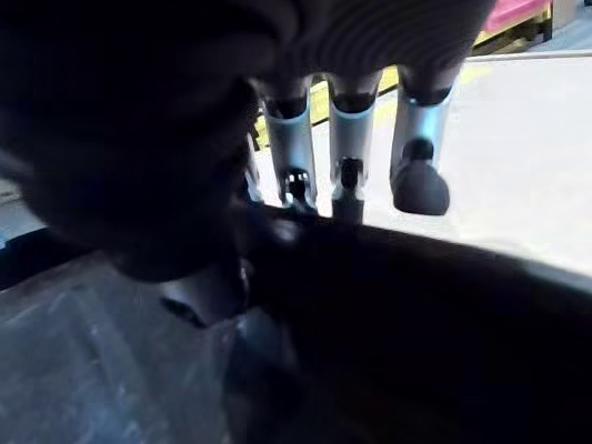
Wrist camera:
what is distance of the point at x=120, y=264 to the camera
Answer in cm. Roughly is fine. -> The point at x=120, y=264 sits about 8 cm away.
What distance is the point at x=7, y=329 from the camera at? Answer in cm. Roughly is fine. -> About 20 cm from the camera.
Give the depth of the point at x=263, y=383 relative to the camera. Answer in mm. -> Approximately 113 mm.
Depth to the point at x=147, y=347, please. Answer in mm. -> The depth is 155 mm.
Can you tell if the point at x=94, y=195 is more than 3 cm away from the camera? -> yes
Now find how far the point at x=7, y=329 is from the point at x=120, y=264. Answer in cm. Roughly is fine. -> I'd say 19 cm.
